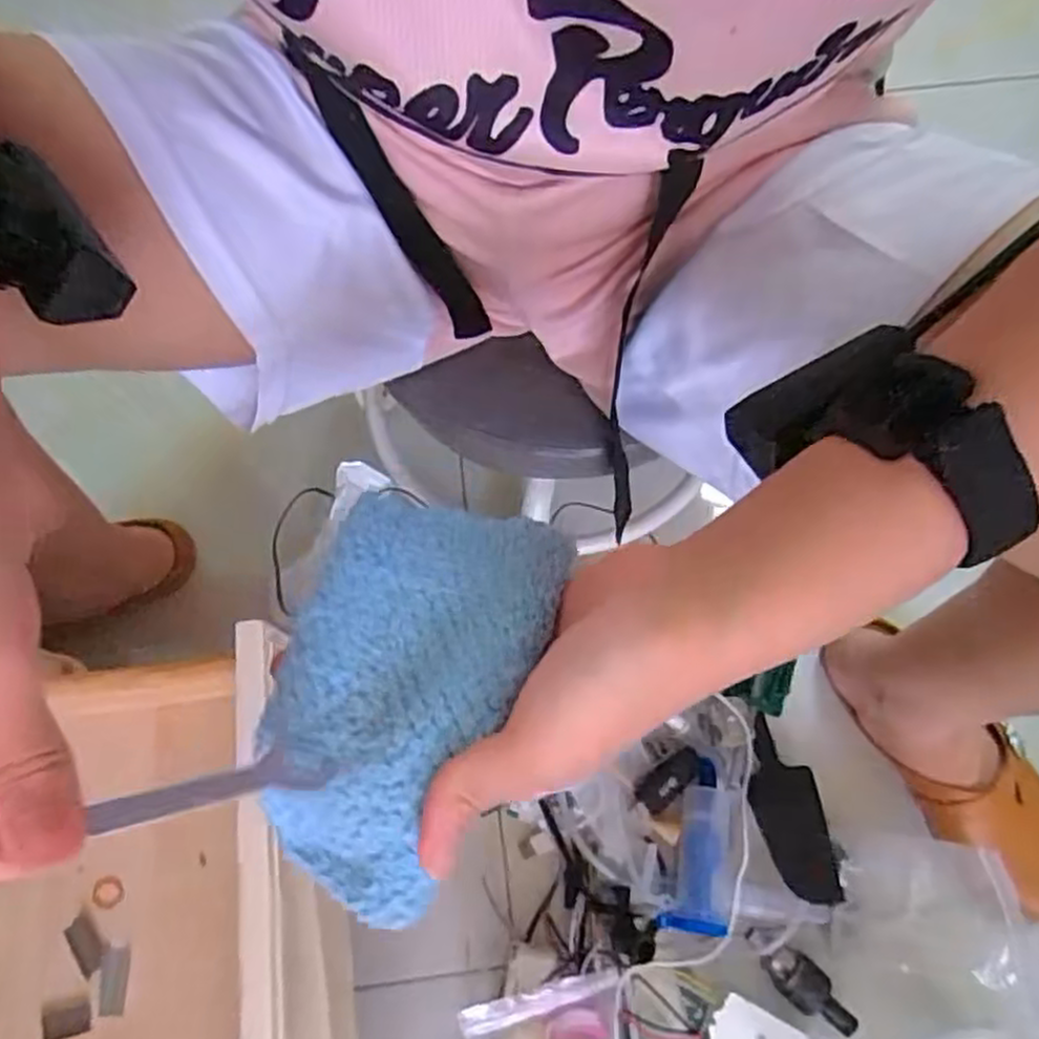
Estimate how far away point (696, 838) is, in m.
0.576
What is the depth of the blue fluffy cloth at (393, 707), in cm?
26.6
